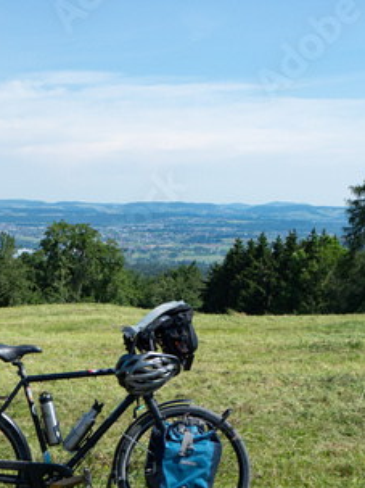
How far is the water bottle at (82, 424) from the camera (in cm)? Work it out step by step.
Opposite edges: (100, 403), (66, 450)
True size ≈ 44.0 cm
Size in pixels = √((100 − 66)² + (450 − 403)²) = 58 px
Focal length ≈ 630 px
Depth = focal length × true size / size in pixels = 630 × 44.0 / 58 = 477.9 cm
